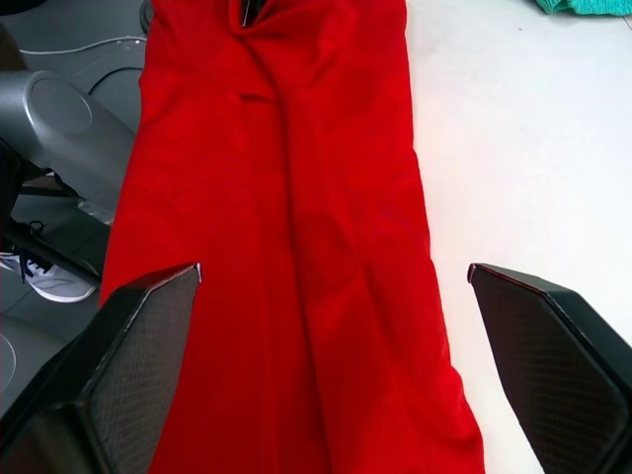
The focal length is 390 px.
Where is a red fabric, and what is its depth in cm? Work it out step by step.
Pixel: (273, 175)
Endpoints: (112, 236), (428, 236)
Apparent size = 428 - 112 = 316 px
Actual size ~ 15.2 cm
Depth = focal length * actual size / apparent size = 390 * 15.2 / 316 = 18.8 cm
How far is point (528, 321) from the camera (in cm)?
7.6
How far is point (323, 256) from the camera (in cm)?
17.9
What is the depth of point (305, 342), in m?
0.165
